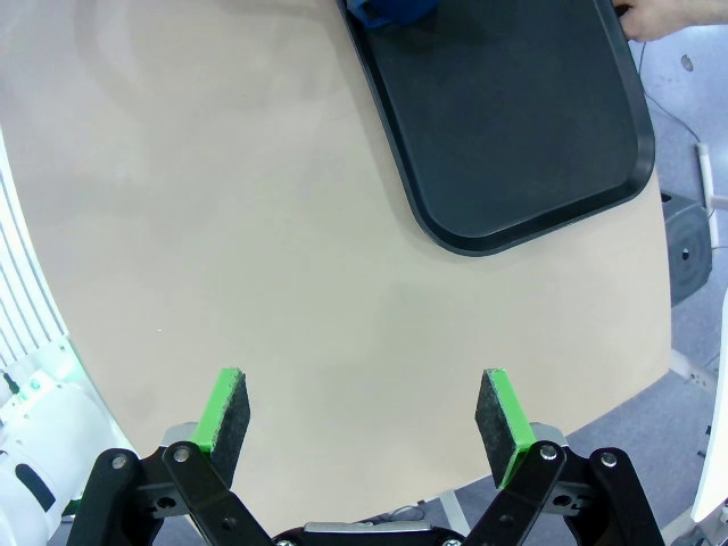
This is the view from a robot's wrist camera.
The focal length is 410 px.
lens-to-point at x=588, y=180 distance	333 mm
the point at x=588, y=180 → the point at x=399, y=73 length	196 mm
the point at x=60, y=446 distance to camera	370 mm
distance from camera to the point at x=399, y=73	294 mm
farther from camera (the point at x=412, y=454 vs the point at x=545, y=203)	the point at x=412, y=454
